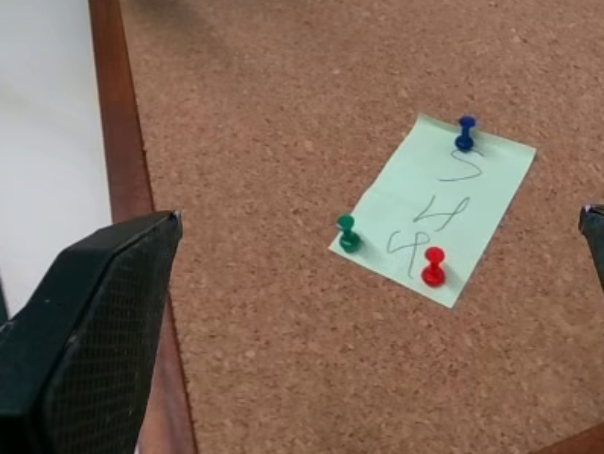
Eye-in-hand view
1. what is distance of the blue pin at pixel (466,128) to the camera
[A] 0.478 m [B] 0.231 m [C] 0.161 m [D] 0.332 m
B
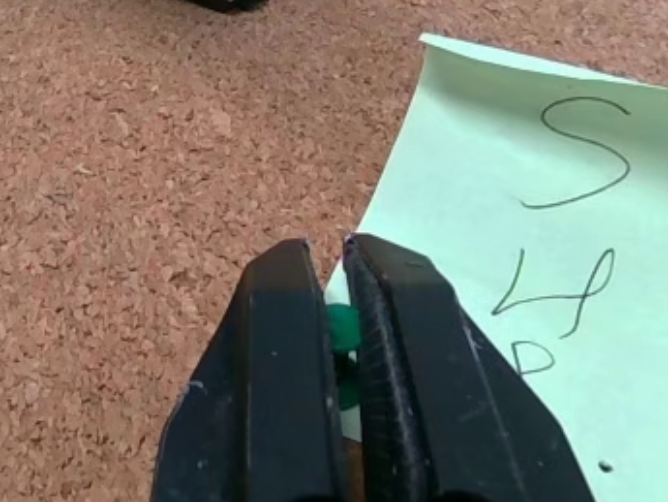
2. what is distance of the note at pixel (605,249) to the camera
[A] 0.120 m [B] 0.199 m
A
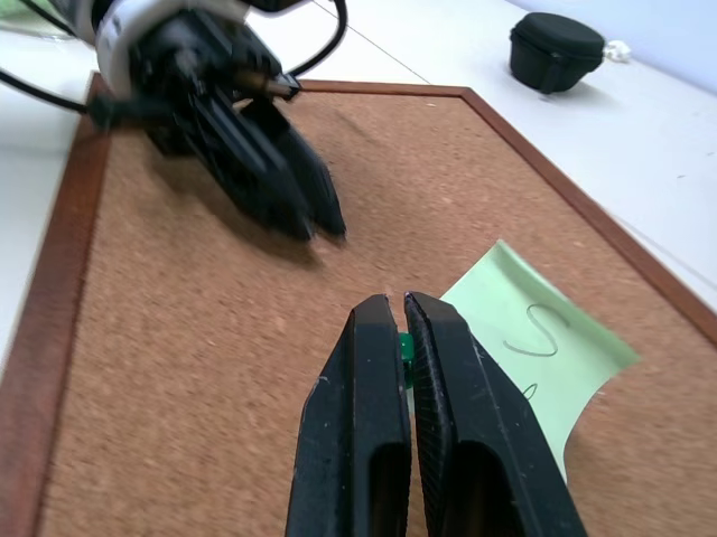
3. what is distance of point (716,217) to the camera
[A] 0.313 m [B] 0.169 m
A
